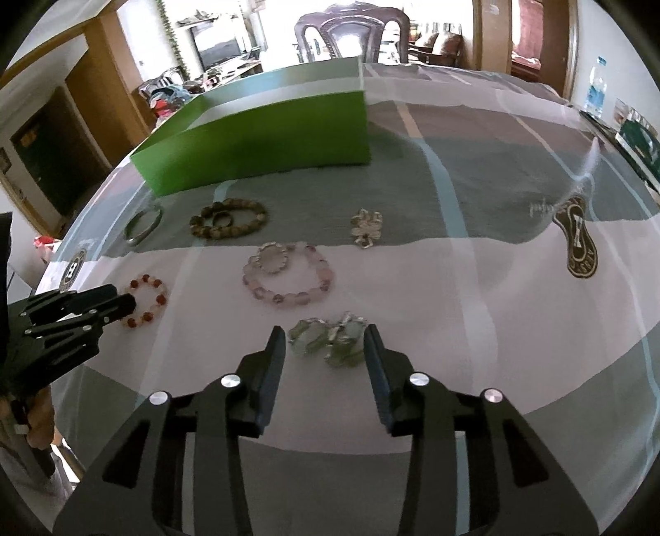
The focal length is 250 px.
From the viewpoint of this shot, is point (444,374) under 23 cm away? Yes.
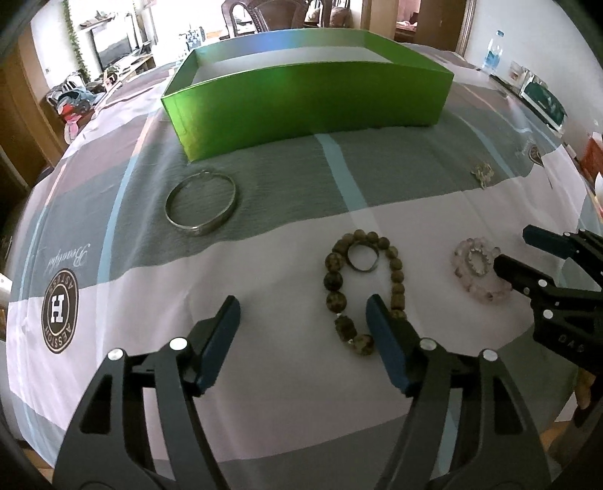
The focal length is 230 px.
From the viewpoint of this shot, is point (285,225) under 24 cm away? Yes.
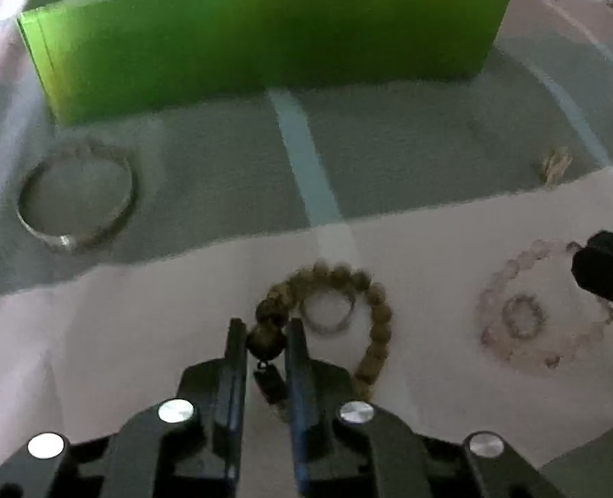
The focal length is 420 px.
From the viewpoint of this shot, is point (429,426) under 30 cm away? Yes.
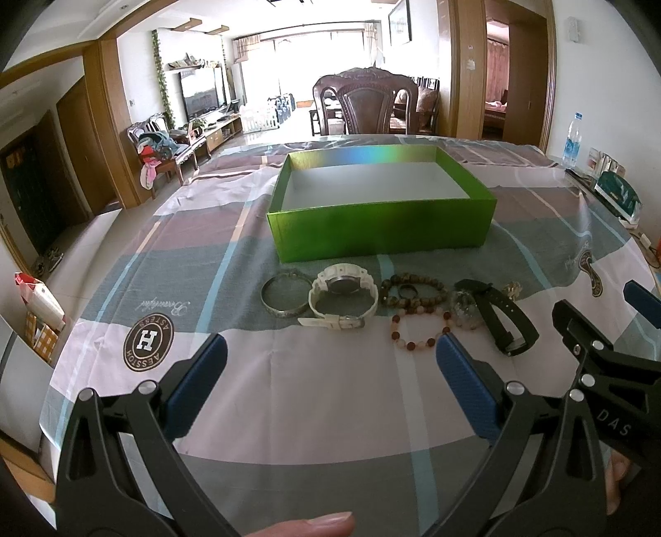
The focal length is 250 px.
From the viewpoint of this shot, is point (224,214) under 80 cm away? Yes.
